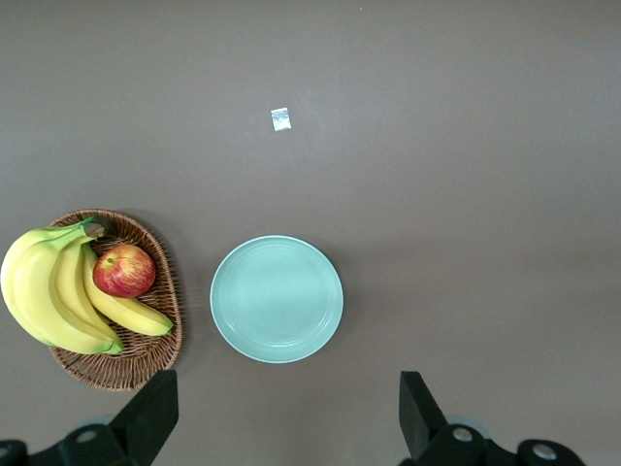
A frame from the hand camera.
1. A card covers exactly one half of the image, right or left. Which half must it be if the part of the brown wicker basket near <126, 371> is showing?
Right.
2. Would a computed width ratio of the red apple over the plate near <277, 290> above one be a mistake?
Yes.
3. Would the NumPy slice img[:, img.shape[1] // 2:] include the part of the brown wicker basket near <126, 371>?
No.
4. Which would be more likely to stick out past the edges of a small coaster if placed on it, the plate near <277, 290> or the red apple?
The plate.
